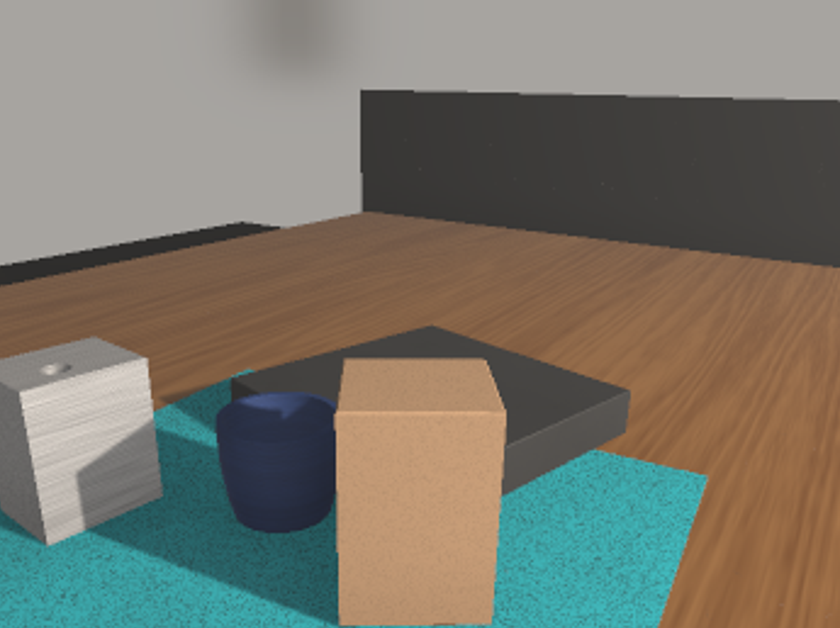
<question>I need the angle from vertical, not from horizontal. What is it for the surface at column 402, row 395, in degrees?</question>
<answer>90</answer>
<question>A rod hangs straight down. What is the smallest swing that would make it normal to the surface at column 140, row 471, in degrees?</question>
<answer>90</answer>
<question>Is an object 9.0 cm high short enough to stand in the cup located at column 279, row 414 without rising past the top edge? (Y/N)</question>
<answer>N</answer>
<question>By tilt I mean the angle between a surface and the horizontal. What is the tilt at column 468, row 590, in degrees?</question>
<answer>90</answer>
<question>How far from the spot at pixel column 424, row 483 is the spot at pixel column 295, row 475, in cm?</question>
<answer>9.3</answer>
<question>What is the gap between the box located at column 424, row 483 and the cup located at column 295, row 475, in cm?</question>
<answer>1.9</answer>
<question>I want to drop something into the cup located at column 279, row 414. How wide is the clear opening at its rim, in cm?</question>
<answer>5.5</answer>
